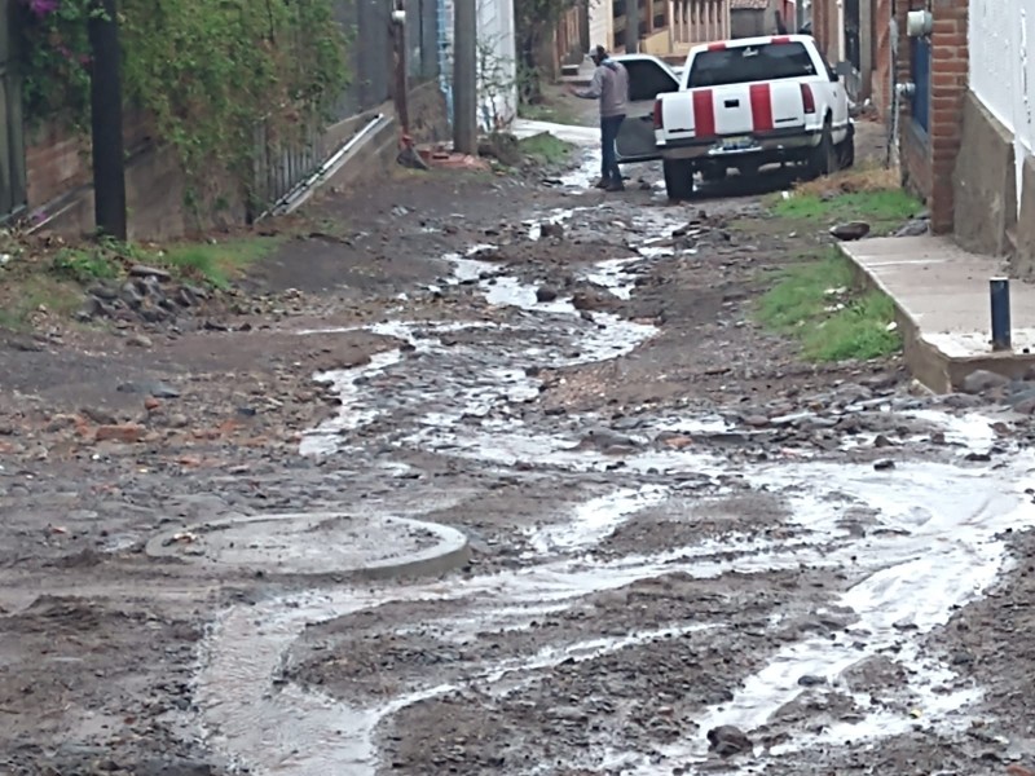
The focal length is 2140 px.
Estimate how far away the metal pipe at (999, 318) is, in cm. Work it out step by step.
Endpoints: (998, 276), (1001, 351)
Actual size ≈ 35.6 cm
Size in the image = √((1001 - 998)² + (351 - 276)²) = 75 px
Distance from the camera = focal length × actual size / size in the image = 2140 × 35.6 / 75 = 1015.8 cm
